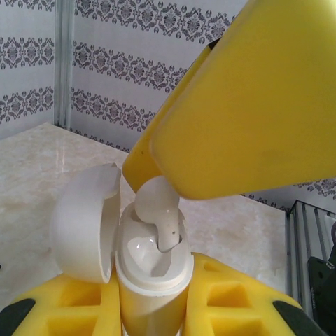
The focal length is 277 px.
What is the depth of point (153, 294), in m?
0.070
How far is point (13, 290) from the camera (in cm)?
36.1
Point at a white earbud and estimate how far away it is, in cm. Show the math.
Position in the image: (159, 210)
Edges: (144, 184), (179, 239)
Apparent size = √((179 - 144)² + (239 - 184)²) = 65 px
Physical size ≈ 1.9 cm
Depth = focal length × physical size / apparent size = 277 × 1.9 / 65 = 8.1 cm
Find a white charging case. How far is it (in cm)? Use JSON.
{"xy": [152, 280], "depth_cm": 7.0}
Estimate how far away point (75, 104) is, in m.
0.861
